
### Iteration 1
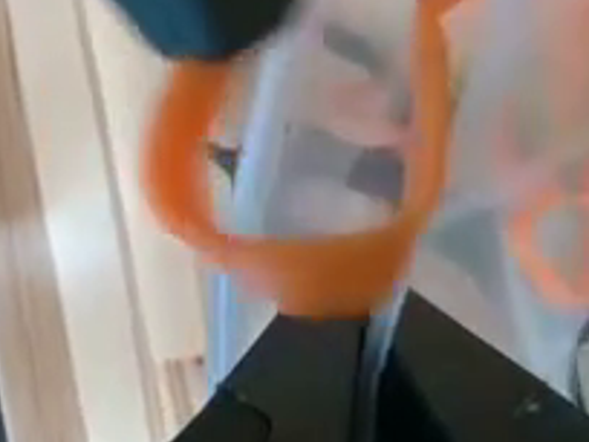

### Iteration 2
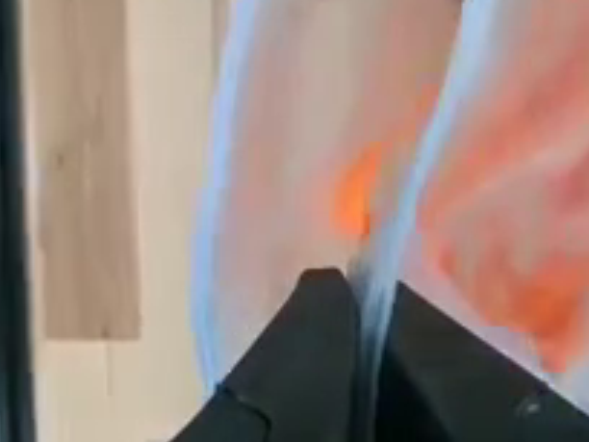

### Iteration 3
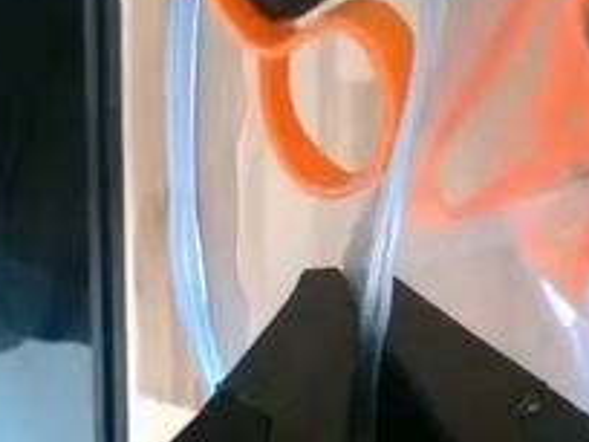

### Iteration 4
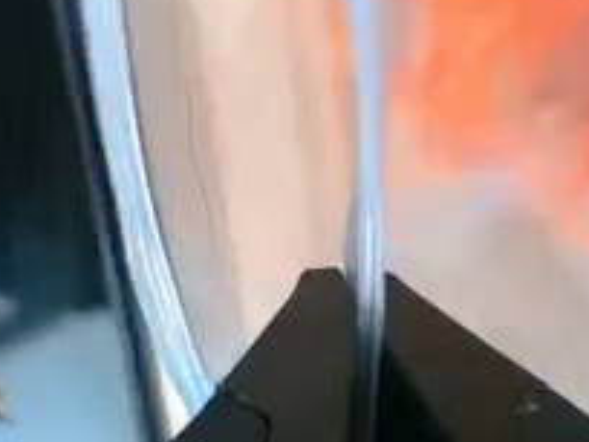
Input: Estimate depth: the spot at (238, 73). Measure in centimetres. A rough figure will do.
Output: about 30 cm
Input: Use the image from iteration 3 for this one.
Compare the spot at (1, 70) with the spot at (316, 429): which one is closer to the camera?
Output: the spot at (316, 429)
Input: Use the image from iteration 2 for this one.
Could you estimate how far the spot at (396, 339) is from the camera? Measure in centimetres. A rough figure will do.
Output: about 9 cm
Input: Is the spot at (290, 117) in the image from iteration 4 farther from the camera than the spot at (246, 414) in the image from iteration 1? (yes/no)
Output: yes
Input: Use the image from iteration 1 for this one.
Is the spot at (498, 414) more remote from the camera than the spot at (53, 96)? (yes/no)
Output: no
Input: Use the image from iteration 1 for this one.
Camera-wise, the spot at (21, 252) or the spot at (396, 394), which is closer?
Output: the spot at (396, 394)
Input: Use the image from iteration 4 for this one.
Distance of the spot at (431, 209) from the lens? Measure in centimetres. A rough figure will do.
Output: about 27 cm
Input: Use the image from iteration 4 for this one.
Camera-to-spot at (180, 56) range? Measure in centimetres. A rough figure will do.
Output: about 32 cm
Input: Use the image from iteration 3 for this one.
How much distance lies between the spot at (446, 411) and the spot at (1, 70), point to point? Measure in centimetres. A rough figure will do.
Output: about 62 cm
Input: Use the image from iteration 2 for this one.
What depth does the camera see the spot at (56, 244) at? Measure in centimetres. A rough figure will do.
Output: about 37 cm
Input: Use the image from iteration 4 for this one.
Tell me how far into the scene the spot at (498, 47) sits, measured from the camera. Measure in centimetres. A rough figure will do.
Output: about 24 cm
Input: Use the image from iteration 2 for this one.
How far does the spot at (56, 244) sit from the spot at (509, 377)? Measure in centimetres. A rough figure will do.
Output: about 32 cm
